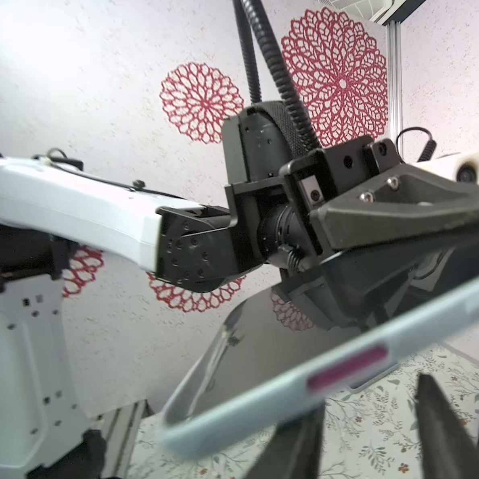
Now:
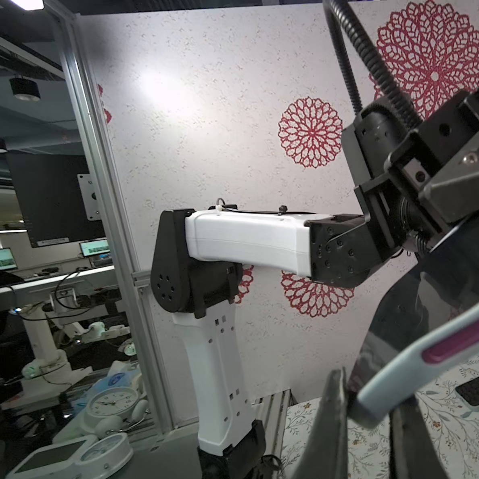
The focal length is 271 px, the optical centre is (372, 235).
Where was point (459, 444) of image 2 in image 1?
[338, 424]
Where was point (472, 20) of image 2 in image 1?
[378, 44]
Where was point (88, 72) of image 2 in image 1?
out of view
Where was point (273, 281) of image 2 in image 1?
[134, 269]
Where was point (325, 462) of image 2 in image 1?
on the gripper
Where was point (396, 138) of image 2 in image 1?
moved
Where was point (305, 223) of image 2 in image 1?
moved
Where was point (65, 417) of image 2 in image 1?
out of view
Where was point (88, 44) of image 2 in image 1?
out of view
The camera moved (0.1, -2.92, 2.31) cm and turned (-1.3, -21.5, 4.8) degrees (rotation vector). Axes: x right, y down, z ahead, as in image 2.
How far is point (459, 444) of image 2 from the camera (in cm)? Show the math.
In image 1: (338, 424)
Lens distortion: small, but non-square pixels can throw off triangulation
Depth by eye ≈ 49.5 cm
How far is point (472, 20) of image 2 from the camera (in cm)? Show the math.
In image 1: (378, 44)
Lens distortion: small, but non-square pixels can throw off triangulation
Depth by eye ≈ 79.3 cm
